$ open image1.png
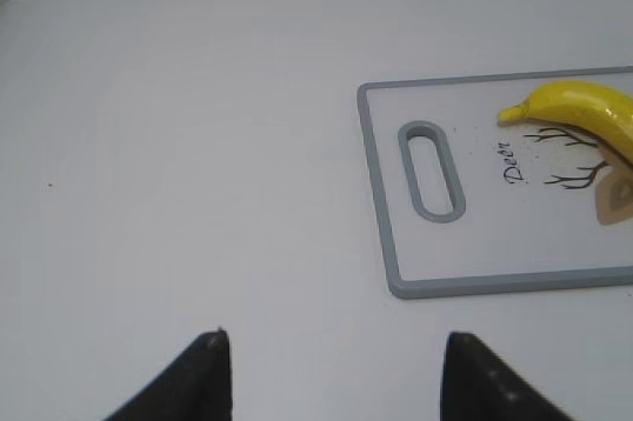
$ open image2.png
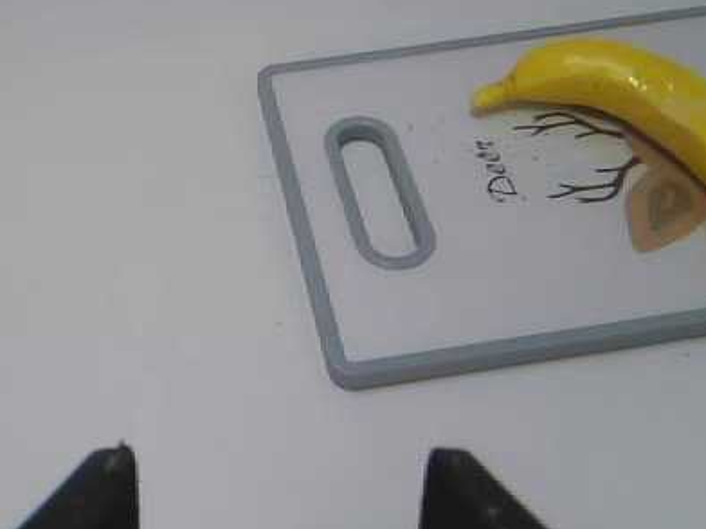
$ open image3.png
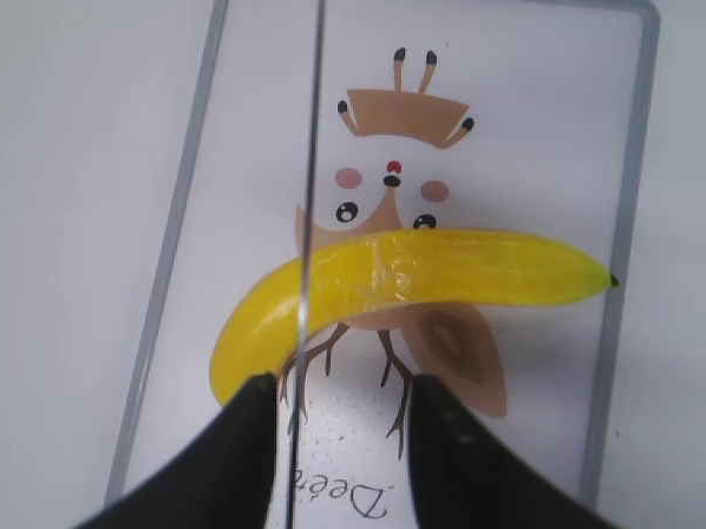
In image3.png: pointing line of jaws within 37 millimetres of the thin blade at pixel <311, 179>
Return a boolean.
true
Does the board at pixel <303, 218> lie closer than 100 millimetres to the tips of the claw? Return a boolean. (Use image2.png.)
false
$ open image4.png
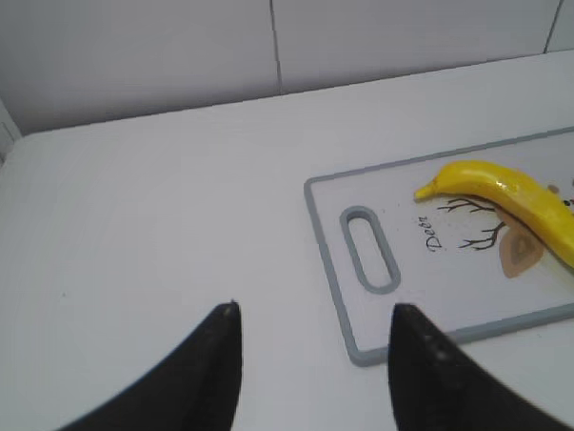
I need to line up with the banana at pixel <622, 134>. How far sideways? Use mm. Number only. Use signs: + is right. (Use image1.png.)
225
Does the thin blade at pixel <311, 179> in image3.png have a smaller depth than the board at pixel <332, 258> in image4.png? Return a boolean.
true
